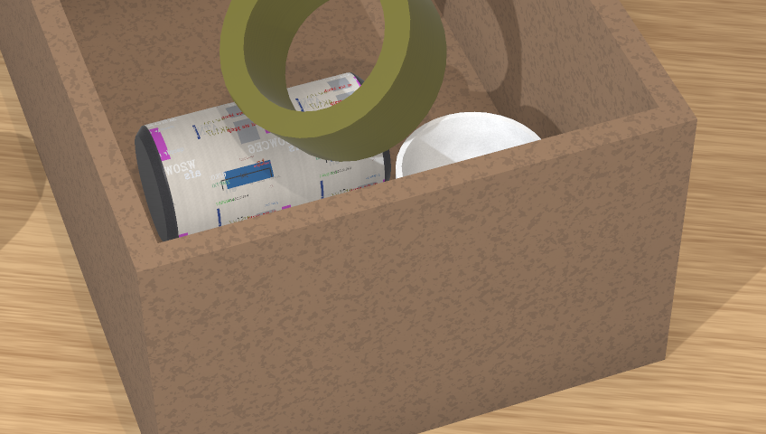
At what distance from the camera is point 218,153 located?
112.9 cm

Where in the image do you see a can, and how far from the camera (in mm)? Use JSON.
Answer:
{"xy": [241, 165], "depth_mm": 1130}

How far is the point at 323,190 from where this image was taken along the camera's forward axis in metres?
1.150

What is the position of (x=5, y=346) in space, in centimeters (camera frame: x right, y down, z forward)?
(-19.1, 6.6, 112.8)

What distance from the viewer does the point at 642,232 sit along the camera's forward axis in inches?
40.90

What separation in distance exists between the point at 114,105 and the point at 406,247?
0.312 meters

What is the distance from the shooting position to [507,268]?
1021mm

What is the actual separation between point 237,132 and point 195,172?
0.031m

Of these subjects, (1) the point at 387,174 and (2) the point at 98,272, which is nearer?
(2) the point at 98,272

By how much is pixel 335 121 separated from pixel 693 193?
0.756 feet

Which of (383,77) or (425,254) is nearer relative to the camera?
(425,254)

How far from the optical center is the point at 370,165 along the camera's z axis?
3.775 ft

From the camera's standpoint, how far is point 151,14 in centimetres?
129.3

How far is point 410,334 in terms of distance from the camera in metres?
1.031

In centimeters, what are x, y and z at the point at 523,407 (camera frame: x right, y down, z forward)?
(6.9, 9.4, 109.9)

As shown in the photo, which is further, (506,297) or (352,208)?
(506,297)

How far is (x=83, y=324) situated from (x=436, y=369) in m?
0.197

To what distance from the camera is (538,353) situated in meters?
1.077
